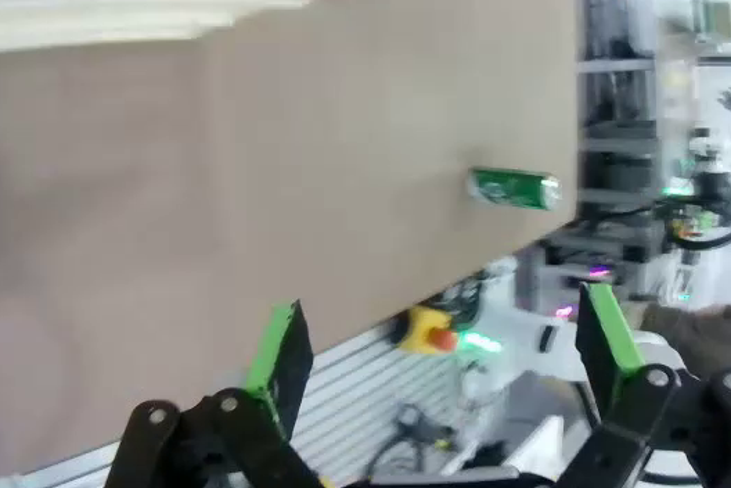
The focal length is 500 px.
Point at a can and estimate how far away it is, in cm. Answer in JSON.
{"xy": [512, 187], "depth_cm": 67.3}
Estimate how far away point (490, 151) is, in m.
0.770
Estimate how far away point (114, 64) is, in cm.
35.1
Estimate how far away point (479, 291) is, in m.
0.983
